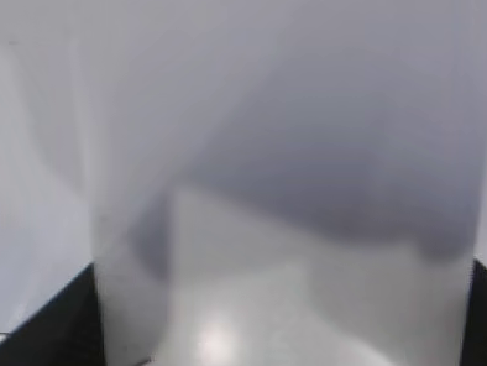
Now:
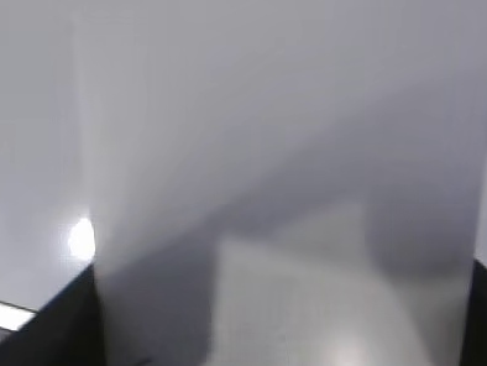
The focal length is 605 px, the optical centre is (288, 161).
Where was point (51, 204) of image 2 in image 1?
out of view
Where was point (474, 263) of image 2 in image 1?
on the gripper
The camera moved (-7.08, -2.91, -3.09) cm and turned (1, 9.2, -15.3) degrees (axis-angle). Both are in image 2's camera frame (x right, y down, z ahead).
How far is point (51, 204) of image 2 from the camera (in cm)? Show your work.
Same point in image 1: out of view, so can't triangulate
Depth by eye ≈ 19.3 cm
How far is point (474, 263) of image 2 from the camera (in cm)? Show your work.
Same point in image 1: it moves with the camera, so can't triangulate
Depth by eye ≈ 10.9 cm
